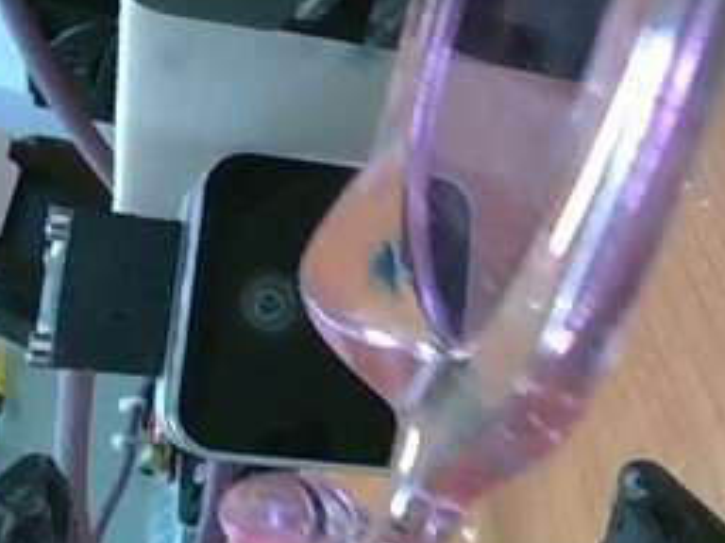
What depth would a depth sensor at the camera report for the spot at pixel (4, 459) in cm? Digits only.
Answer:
86.0
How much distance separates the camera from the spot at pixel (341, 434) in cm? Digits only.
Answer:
15.4
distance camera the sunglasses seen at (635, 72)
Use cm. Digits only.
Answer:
5.7
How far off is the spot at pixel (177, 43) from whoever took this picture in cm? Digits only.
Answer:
13.9
